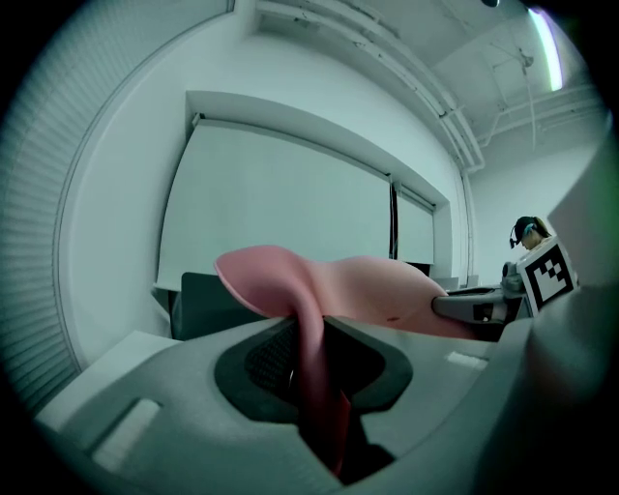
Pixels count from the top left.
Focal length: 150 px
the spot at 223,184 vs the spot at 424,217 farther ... spot at 424,217
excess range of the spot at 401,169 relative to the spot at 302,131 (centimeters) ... 20.2
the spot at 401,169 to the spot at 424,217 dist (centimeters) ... 63.7
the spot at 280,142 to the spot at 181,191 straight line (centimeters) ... 53.0
